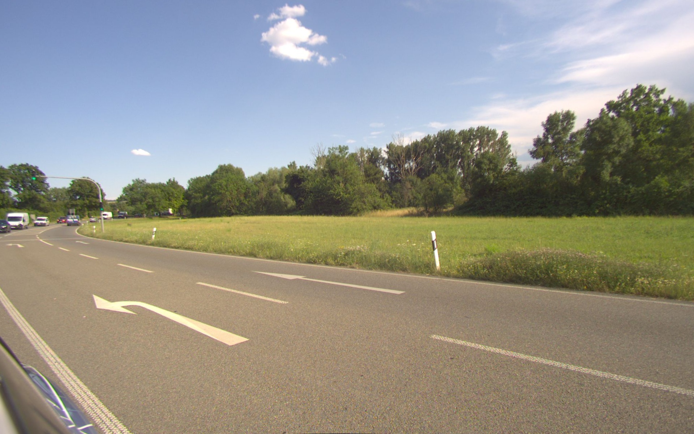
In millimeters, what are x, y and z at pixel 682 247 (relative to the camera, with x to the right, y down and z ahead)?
(9594, 880, 10146)

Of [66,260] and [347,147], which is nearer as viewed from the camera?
[66,260]

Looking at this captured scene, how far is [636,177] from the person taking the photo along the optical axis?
33604 mm

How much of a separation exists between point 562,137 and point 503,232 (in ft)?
91.4

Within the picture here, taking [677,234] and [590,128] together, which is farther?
[590,128]

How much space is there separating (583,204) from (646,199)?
4.71 metres

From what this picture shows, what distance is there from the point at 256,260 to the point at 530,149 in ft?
138

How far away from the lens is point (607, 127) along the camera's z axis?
34779mm

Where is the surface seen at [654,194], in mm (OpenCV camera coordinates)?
(26455, -1769, 30481)

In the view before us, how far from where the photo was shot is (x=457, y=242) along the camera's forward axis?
48.4 feet

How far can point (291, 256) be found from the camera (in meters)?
12.7

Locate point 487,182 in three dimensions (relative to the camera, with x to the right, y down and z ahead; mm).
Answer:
(17344, -3902, 42910)

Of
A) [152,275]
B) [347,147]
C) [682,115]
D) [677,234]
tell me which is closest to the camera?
[152,275]

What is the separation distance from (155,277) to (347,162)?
68.5 meters

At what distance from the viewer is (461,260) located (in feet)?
30.8

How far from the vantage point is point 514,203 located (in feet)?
134

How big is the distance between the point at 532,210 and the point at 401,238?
27.7 metres

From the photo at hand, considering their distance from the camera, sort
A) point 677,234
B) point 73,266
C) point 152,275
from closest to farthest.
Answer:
1. point 152,275
2. point 73,266
3. point 677,234

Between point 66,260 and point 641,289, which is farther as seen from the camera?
point 66,260

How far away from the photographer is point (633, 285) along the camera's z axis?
6.54 metres

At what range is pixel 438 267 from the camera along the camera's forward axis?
911 centimetres

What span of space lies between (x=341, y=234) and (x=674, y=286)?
16126 millimetres

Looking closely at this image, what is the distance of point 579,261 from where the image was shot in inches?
282
